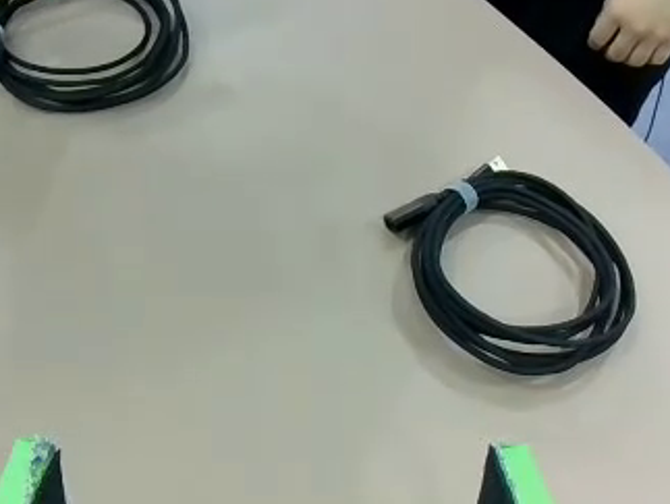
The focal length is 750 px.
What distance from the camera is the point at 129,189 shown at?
1.445 feet

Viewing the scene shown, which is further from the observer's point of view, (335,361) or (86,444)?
(335,361)

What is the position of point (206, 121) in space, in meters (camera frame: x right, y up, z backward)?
(-0.083, 0.085, -0.476)

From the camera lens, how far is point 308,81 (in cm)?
50.7

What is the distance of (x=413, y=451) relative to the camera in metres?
0.374

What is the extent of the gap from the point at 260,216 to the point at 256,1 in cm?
20.4

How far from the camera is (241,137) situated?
1.550 feet

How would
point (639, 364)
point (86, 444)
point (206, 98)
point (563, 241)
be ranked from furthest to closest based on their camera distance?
point (206, 98)
point (563, 241)
point (639, 364)
point (86, 444)

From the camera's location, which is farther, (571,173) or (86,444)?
(571,173)

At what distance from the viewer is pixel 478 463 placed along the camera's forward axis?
14.70 inches

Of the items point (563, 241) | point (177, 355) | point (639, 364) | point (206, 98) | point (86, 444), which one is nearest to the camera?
point (86, 444)

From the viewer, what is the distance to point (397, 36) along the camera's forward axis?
1.788 ft

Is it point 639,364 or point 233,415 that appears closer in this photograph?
point 233,415

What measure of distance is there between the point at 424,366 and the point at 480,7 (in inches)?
12.70

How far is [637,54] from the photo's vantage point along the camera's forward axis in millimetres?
711

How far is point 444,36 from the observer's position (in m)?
0.553

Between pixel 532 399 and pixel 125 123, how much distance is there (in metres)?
0.303

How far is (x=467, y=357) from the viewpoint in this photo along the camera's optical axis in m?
0.406

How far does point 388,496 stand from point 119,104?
0.989 ft

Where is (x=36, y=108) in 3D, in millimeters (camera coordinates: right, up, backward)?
(-198, 96, -466)

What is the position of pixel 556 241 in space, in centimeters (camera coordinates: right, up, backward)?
(14.0, 0.6, -45.8)

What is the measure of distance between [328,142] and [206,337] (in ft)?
0.519

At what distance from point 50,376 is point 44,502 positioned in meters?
0.274
